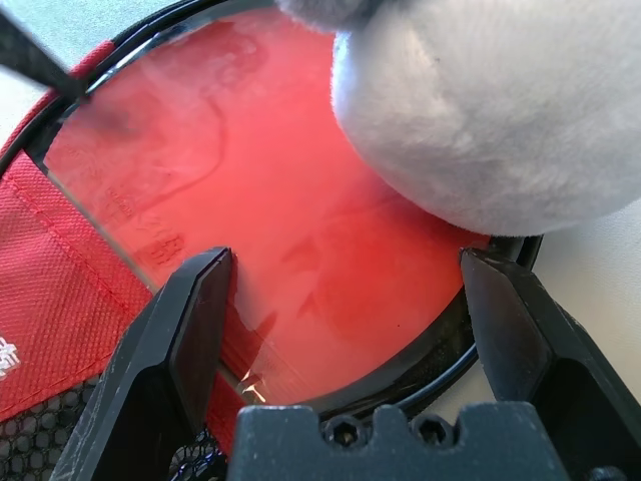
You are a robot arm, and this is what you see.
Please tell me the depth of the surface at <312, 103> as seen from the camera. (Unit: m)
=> 0.155 meters
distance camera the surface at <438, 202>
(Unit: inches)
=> 4.1 inches
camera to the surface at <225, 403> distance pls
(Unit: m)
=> 0.105 meters
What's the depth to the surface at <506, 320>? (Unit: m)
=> 0.090 meters
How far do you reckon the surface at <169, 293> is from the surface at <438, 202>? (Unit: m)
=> 0.071 meters
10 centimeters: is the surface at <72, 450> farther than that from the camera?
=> nope
